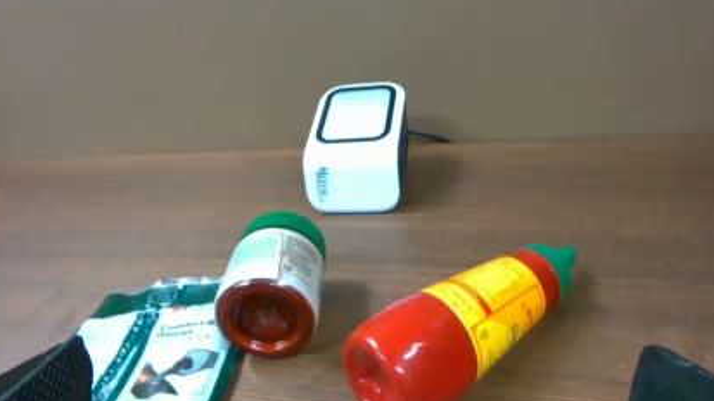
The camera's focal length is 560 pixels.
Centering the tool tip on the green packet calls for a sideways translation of 12.7 centimetres left.
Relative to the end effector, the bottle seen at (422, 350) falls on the right.
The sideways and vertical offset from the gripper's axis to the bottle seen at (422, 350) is 2.9 centimetres right and 12.6 centimetres down.
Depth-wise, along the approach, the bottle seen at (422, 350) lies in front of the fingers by 14.2 centimetres.
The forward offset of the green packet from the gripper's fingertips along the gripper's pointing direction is 20.1 centimetres.
